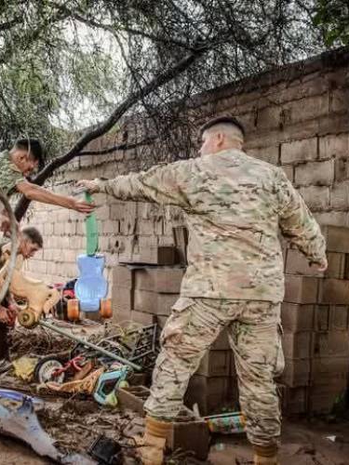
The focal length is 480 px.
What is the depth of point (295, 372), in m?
4.035
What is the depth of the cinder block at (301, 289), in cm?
405.5
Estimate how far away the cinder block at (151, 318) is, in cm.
484.0
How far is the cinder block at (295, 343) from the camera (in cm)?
405.1
